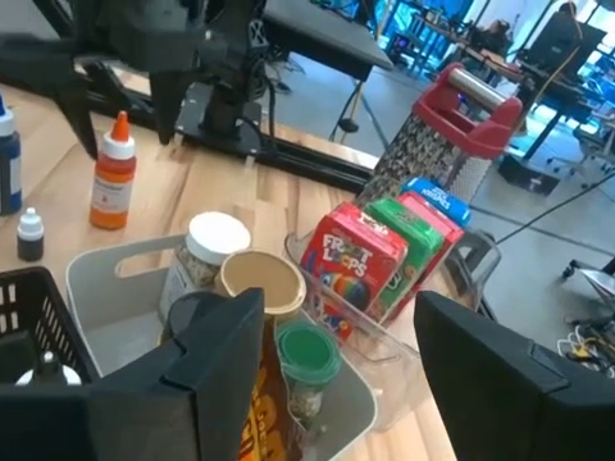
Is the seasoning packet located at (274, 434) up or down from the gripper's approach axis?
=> down
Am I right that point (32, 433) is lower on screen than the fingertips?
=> yes
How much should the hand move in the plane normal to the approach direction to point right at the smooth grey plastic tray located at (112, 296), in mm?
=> left: 159, down: 97
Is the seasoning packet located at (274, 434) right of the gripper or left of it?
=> left
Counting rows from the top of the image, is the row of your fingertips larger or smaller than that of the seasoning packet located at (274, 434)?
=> smaller
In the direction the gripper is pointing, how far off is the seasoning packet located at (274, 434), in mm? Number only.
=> 57
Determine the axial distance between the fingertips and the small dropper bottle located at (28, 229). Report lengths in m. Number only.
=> 0.216
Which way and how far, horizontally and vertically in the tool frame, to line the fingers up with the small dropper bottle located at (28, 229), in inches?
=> left: 9.4, down: 2.3
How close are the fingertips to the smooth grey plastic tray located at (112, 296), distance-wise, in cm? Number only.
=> 25.7
